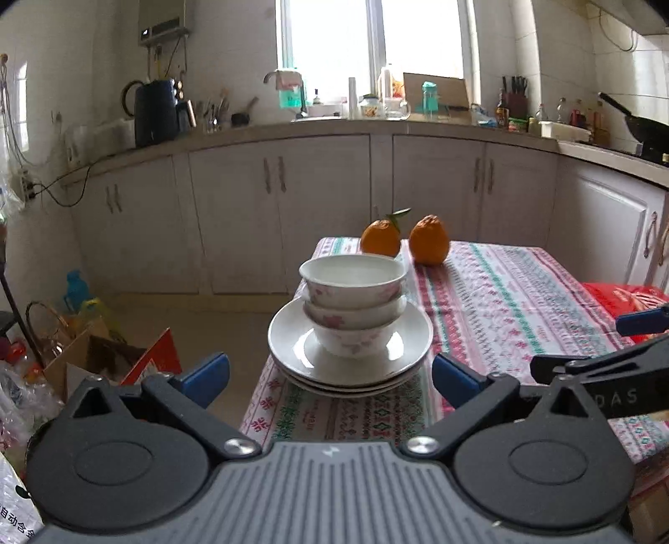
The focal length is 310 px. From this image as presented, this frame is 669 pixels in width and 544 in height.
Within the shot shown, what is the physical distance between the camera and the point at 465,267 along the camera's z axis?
1.856 feet

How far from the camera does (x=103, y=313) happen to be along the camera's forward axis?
3.132ft

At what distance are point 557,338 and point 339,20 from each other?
5.922ft

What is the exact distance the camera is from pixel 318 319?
11.52 inches

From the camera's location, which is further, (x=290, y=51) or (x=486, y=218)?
(x=290, y=51)

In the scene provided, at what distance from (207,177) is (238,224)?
241 millimetres

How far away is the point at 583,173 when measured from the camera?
2.788ft

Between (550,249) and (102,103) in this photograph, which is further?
(102,103)

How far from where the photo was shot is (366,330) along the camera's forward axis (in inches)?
11.17

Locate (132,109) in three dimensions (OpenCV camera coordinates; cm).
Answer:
(-115.1, -99.7, 132.8)

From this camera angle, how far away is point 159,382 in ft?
0.29

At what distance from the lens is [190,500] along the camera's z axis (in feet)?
0.12

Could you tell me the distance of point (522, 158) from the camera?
40.44 inches

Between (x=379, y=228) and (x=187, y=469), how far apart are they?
21.36 inches

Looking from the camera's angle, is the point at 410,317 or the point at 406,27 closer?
the point at 410,317

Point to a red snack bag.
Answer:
[627,297]

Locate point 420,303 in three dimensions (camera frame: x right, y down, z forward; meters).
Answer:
(0.135, 0.033, 0.461)

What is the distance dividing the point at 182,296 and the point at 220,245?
36.5cm
